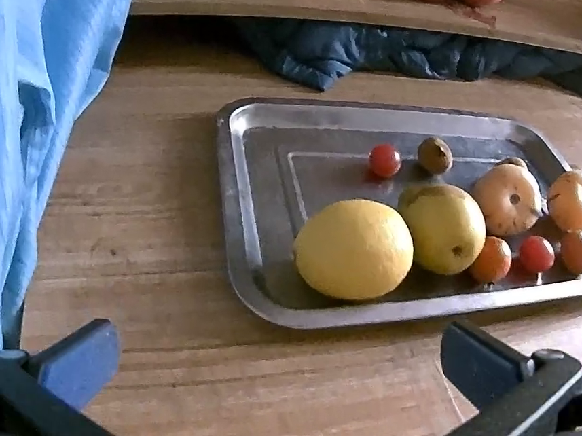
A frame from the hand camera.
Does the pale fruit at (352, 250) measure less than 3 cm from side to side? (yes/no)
No.
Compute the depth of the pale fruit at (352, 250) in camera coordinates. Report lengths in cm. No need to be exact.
25
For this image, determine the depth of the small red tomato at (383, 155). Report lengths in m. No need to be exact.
0.36
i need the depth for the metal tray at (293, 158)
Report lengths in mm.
368
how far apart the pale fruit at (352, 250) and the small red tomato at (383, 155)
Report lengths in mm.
127
